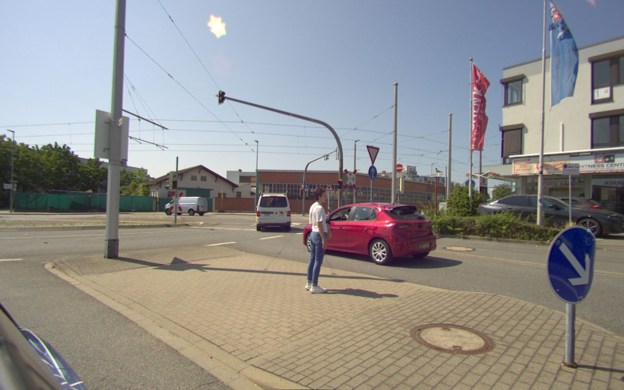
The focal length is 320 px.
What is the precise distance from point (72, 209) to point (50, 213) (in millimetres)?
2134

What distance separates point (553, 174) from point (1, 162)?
6854 cm

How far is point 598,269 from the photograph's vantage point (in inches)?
280

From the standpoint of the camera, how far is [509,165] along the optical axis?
23.5m

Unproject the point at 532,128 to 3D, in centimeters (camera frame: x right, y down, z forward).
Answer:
(1562, -442, 2251)

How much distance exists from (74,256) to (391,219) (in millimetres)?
9345

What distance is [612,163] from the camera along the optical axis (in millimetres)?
17407

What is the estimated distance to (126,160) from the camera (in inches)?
346

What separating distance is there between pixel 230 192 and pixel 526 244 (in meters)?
53.1

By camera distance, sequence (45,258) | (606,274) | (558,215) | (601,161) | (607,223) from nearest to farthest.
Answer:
(606,274) < (45,258) < (607,223) < (558,215) < (601,161)

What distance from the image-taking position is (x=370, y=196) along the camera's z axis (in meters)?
47.8

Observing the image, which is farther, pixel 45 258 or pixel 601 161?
pixel 601 161

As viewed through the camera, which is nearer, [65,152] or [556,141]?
[556,141]

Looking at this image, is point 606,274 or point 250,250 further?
point 250,250

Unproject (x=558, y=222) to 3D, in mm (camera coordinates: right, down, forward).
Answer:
(9519, 1051, 12290)

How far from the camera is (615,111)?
19247 millimetres

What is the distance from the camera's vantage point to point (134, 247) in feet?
39.1

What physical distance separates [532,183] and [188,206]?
31.6m

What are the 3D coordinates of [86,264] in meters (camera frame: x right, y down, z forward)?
(-5.49, 1.70, 8.05)

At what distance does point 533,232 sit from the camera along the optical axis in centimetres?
1030

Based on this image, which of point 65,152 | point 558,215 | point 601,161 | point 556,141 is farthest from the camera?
point 65,152

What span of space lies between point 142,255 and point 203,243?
3.73m

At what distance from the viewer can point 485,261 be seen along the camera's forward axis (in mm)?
8354
